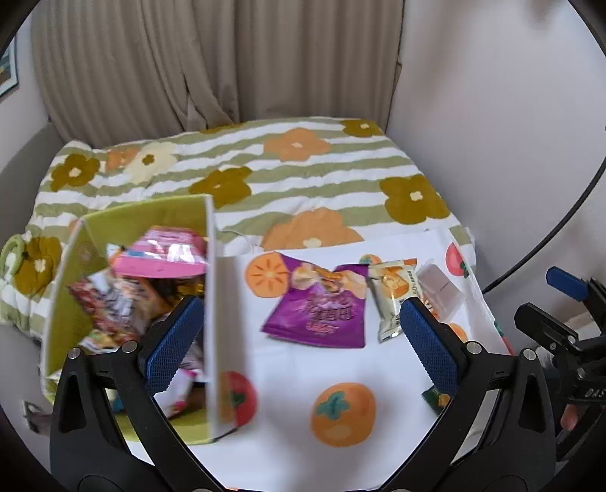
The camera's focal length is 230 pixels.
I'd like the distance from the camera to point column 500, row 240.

649 mm

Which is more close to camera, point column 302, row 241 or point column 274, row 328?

point column 274, row 328

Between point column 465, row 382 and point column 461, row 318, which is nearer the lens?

point column 465, row 382

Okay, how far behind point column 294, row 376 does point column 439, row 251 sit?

145 mm

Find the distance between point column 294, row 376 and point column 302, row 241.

427 mm

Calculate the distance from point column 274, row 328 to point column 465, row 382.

259 mm

